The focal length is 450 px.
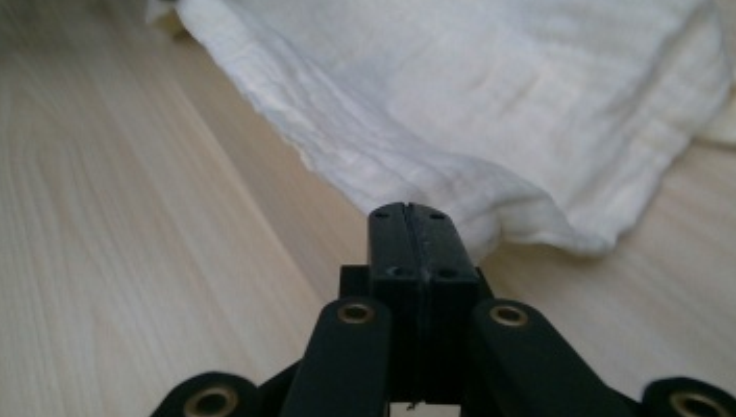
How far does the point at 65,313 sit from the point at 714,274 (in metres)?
0.226

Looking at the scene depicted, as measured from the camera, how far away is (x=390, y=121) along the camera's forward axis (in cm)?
18.2

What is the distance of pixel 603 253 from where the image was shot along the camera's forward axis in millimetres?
154

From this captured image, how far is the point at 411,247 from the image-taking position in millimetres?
88

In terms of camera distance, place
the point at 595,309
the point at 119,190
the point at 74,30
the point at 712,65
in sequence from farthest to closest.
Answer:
the point at 74,30 → the point at 119,190 → the point at 712,65 → the point at 595,309

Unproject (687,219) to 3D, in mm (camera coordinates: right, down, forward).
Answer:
(110, 4, 158)

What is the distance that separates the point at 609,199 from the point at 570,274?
0.035 m

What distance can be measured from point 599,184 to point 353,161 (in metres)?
0.091

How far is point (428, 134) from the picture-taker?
0.619 feet

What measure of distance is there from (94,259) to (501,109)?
0.579ft

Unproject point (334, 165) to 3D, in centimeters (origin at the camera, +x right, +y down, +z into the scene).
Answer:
(-1.1, -1.5, 15.5)

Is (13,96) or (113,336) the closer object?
(113,336)

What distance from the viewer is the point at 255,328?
0.155 m

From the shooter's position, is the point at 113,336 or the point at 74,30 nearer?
the point at 113,336

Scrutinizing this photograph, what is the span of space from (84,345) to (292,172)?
0.327ft

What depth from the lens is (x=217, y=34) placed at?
18.7 centimetres

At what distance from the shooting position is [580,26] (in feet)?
0.610

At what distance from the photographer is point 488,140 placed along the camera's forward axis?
183 millimetres

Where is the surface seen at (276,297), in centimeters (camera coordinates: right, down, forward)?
(-3.3, 3.1, 16.0)

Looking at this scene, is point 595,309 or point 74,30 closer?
point 595,309

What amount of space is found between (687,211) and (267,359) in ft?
0.502

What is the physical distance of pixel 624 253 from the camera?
154mm

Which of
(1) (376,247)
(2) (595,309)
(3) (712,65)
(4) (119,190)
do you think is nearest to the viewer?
(1) (376,247)
